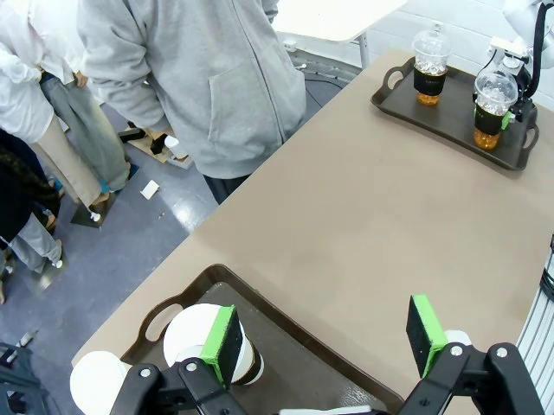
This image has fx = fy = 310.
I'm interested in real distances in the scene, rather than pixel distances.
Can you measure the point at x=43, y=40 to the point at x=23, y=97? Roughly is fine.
That's roughly 33cm.
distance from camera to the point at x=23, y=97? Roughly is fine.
Depth: 121cm.
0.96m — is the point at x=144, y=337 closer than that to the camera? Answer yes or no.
yes
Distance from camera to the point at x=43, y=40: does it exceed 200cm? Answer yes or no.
no
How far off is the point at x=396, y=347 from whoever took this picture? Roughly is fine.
Its depth is about 41cm.
